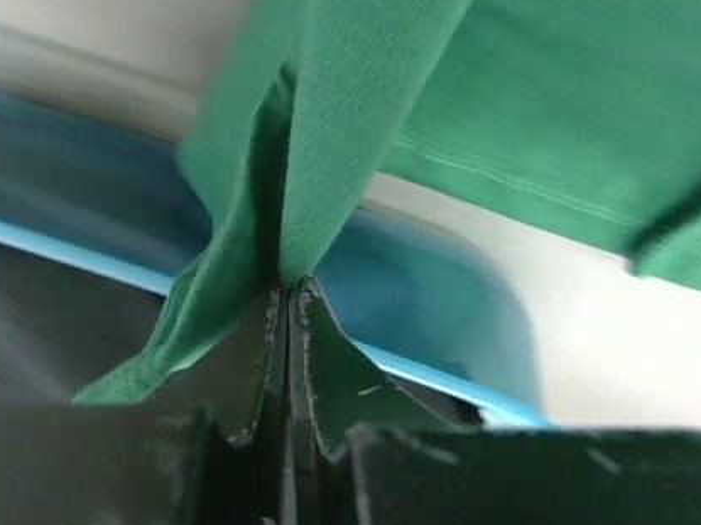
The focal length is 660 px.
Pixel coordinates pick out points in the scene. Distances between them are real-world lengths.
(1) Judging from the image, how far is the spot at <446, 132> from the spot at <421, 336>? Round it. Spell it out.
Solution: Seven centimetres
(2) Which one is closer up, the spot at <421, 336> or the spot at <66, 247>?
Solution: The spot at <66, 247>
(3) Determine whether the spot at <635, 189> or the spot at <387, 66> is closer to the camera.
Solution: The spot at <387, 66>
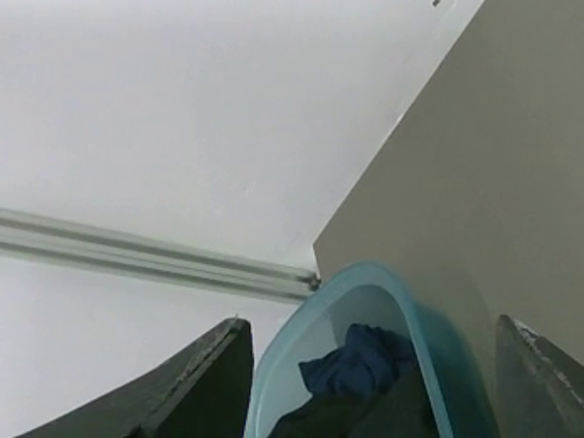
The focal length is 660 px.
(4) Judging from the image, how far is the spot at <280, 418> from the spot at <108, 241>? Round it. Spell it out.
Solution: Twenty-five centimetres
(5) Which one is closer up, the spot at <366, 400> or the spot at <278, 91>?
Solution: The spot at <366, 400>
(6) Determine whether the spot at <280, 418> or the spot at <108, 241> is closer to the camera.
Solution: The spot at <280, 418>
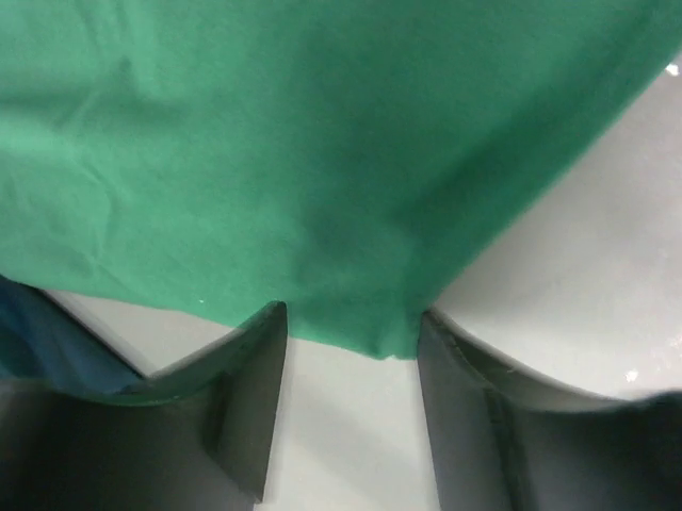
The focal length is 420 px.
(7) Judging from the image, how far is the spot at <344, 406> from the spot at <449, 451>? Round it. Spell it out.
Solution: Thirteen centimetres
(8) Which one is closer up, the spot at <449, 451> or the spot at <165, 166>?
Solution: The spot at <449, 451>
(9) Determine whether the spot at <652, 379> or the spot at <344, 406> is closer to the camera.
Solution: The spot at <652, 379>
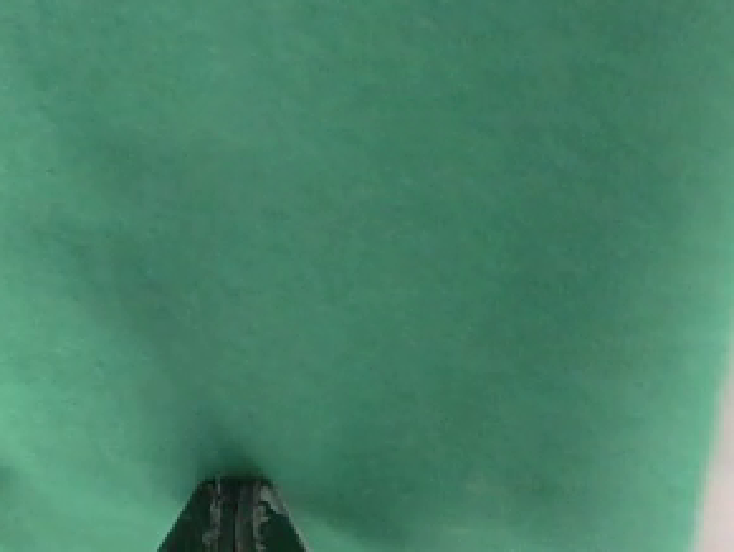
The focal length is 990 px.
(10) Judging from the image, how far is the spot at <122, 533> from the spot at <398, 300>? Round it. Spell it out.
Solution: Eight centimetres
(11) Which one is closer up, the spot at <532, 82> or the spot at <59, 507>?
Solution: The spot at <532, 82>
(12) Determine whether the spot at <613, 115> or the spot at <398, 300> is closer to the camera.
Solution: The spot at <613, 115>
